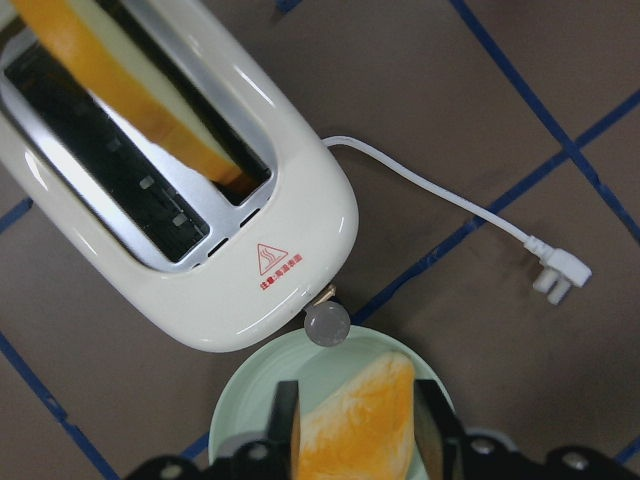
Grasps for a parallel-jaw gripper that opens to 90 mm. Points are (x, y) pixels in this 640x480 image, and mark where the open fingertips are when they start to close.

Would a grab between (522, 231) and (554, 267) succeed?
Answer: No

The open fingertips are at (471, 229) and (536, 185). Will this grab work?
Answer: No

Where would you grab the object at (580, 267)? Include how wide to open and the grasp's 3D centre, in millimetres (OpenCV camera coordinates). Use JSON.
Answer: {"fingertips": [[522, 266], [554, 231]], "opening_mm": 39, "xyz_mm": [175, 10, 381]}

